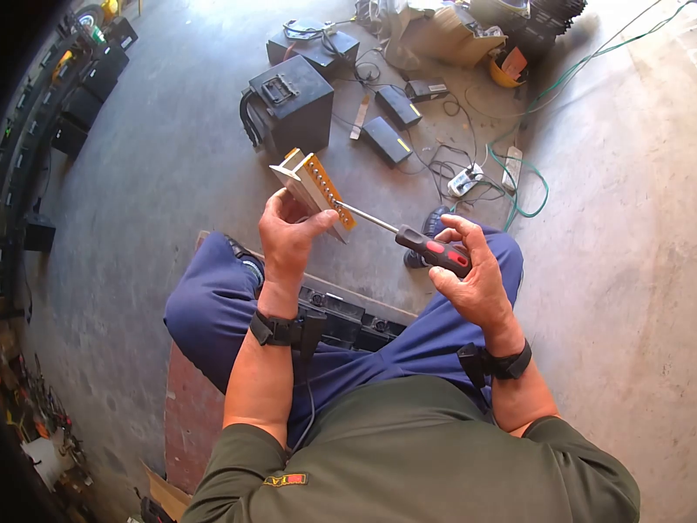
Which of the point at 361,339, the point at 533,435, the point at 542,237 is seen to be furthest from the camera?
the point at 542,237

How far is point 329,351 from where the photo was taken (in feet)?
1.513

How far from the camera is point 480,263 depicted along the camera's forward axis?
0.282 m

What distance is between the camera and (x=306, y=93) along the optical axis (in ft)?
1.992

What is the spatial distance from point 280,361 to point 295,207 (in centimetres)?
22.5

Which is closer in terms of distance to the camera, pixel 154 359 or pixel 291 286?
pixel 291 286

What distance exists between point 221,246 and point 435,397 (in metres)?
0.524

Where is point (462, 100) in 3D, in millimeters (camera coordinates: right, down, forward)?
(504, -764, 1003)

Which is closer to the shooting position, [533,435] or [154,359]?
[533,435]

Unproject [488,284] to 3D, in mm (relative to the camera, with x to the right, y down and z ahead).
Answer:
(161, 27, 279)

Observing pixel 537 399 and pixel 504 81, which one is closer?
pixel 537 399

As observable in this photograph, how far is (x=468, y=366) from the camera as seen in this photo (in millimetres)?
327

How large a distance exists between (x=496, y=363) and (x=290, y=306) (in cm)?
28.7

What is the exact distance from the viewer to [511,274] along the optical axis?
48.1cm

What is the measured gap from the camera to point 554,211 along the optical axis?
2.410 ft

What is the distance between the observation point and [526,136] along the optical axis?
97.1 cm

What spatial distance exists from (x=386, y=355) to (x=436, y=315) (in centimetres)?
12.6

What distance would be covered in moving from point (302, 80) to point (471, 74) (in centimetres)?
93.5

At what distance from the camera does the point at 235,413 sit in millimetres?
292

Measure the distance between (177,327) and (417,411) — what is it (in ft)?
1.158

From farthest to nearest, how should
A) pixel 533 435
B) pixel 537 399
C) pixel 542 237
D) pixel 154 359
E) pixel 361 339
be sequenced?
pixel 154 359 → pixel 542 237 → pixel 361 339 → pixel 537 399 → pixel 533 435

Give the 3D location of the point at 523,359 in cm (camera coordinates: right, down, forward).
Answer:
(22.7, 13.1, 27.9)

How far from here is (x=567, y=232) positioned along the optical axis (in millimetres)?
645
